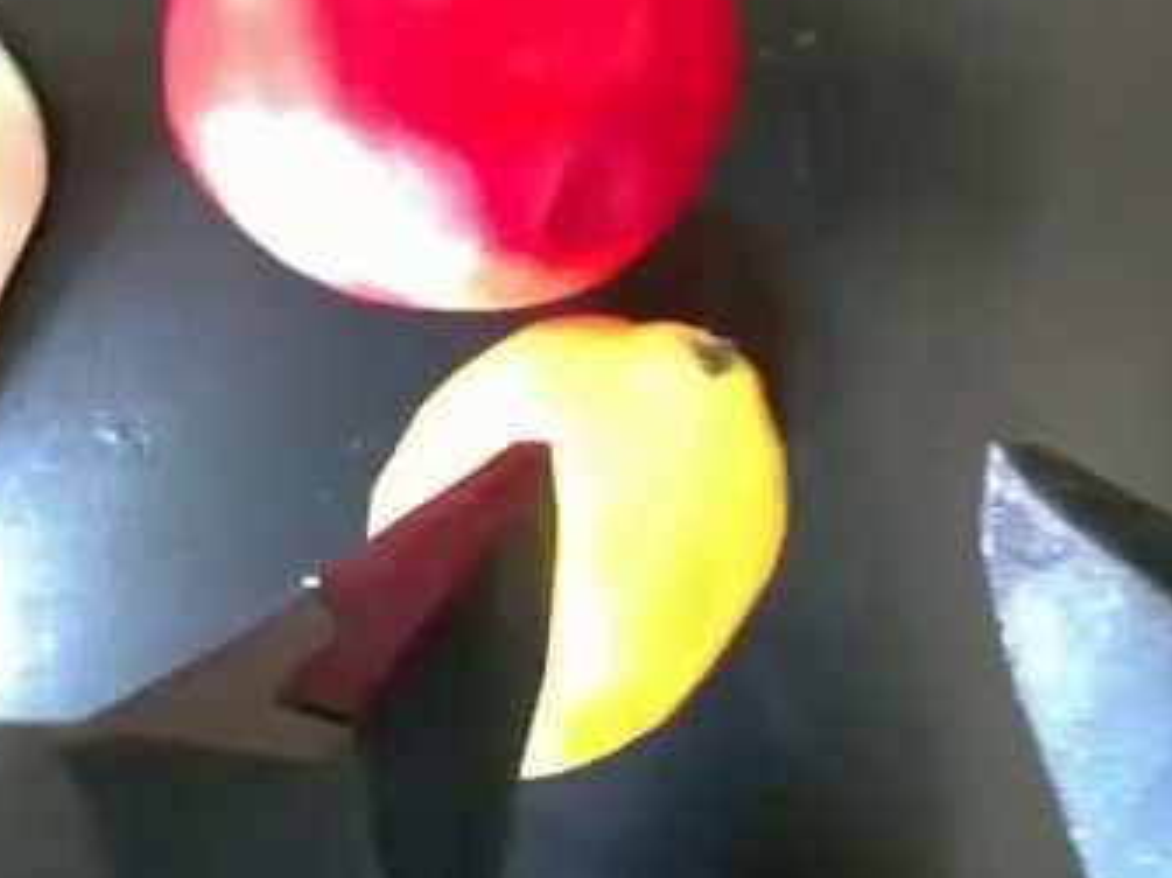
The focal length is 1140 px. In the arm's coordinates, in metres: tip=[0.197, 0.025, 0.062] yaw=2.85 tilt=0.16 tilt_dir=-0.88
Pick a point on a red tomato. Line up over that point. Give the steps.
Red tomato: at (453, 43)
Going straight down, the gripper lands at: (810, 311)
Offset right in the picture: about -0.034 m
Offset up in the picture: about 0.042 m
Picture right, in the arm's axes = (cos(yaw), sin(yaw)) = (cos(2.85), sin(2.85)) = (-0.958, 0.287)
Picture up, in the arm's axes = (-sin(yaw), cos(yaw)) = (-0.287, -0.958)
Move = offset right * picture right + offset up * picture up = -0.034 * (-0.958, 0.287) + 0.042 * (-0.287, -0.958) = (0.021, -0.050) m
New position = tip + move = (0.197, 0.025) + (0.021, -0.050) = (0.218, -0.025) m
Distance to move = sqrt(0.021^2 + (-0.050)^2) = 0.054 m
Lined up before the move (within 0.02 m)? 0.054 >= 0.02, so no
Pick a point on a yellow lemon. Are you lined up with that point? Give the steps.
Yellow lemon: at (641, 397)
Going straight down, the gripper lands at: (810, 311)
Offset right in the picture: about -0.019 m
Offset up in the picture: about -0.002 m
Picture right, in the arm's axes = (cos(yaw), sin(yaw)) = (cos(2.85), sin(2.85)) = (-0.958, 0.287)
Picture up, in the arm's axes = (-sin(yaw), cos(yaw)) = (-0.287, -0.958)
Move = offset right * picture right + offset up * picture up = -0.019 * (-0.958, 0.287) + (-0.002) * (-0.287, -0.958) = (0.019, -0.004) m
New position = tip + move = (0.197, 0.025) + (0.019, -0.004) = (0.216, 0.021) m
Distance to move = sqrt(0.019^2 + (-0.004)^2) = 0.019 m
Lined up (within 0.02 m)? 0.019 < 0.02, so yes
